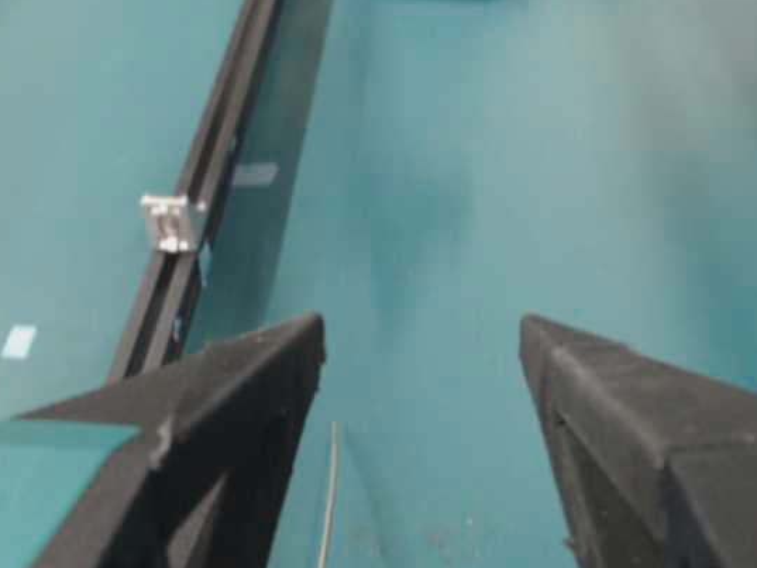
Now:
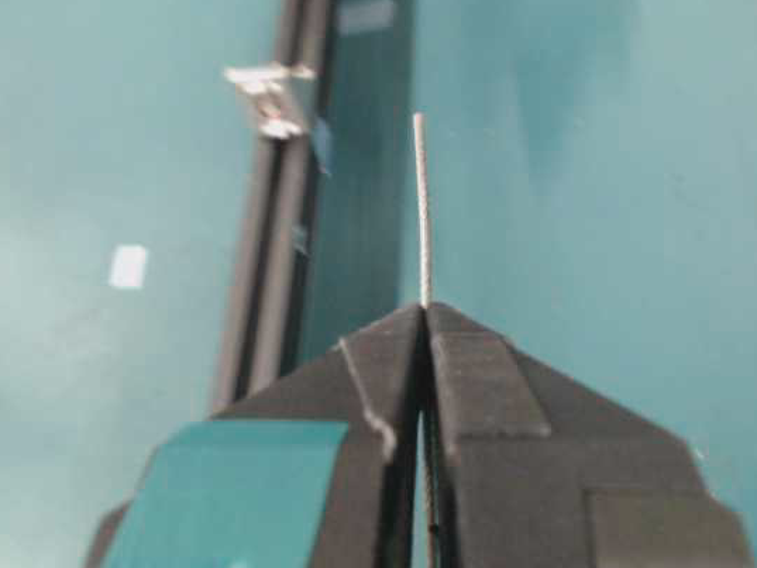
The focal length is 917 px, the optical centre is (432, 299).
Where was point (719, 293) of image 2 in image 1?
[500, 417]
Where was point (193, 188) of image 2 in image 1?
[87, 286]
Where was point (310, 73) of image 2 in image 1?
[205, 207]
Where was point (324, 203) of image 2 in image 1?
[198, 313]
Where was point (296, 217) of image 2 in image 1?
[176, 312]
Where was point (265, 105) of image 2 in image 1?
[165, 224]
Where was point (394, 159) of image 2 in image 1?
[260, 287]
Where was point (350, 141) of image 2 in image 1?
[226, 268]
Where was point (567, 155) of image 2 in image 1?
[399, 302]
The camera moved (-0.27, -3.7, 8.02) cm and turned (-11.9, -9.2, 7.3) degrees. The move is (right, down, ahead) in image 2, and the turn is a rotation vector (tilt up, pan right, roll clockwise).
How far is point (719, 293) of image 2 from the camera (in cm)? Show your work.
Same point in image 1: (500, 417)
Lens distortion: small
Without the rotation = (500, 417) rotated by (11.9, 9.2, -7.3) degrees = (653, 207)
Parallax in y = 207 − 293 = -86 px
Pixels from centre = 207 − 299 = -92 px
Depth = (focal length × move down − pixels from centre × move ahead) ÷ parallax = (917 × (-3.7) − (-92) × 8.02) ÷ (-86) = (-3392.9 − (-737.84)) ÷ (-86) = -2655.06 ÷ (-86) = 30.9 cm
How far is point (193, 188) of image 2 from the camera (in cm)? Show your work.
Same point in image 1: (87, 286)
Lens distortion: small
Without the rotation = (87, 286) rotated by (11.9, 9.2, -7.3) degrees = (231, 132)
Parallax in y = 132 − 188 = -56 px
Pixels from centre = 132 − 299 = -167 px
Depth = (focal length × move down − pixels from centre × move ahead) ÷ parallax = (917 × (-3.7) − (-167) × 8.02) ÷ (-56) = (-3392.9 − (-1339.34)) ÷ (-56) = -2053.56 ÷ (-56) = 36.7 cm
